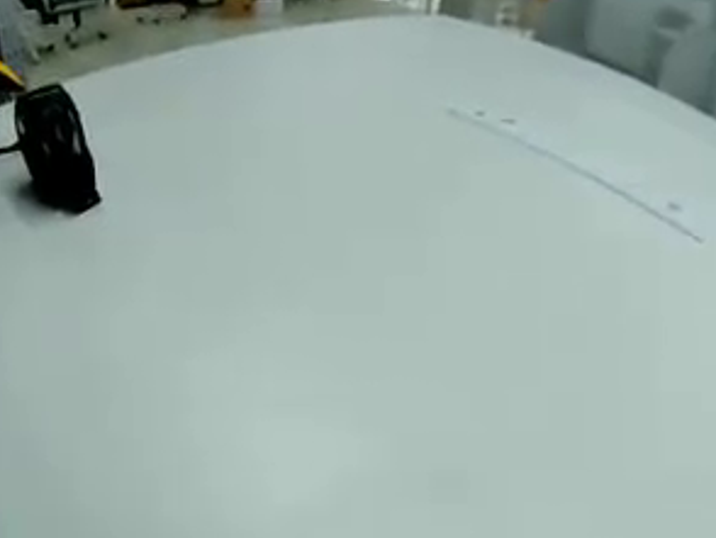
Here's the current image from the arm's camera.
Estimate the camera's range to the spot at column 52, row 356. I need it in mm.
235 millimetres
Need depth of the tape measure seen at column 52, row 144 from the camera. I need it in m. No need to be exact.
0.33 metres
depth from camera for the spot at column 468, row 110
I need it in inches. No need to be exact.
21 inches
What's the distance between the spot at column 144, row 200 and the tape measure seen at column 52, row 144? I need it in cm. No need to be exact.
9 centimetres
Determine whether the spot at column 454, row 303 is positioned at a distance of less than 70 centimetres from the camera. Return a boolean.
true
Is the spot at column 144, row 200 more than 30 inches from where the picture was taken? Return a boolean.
false
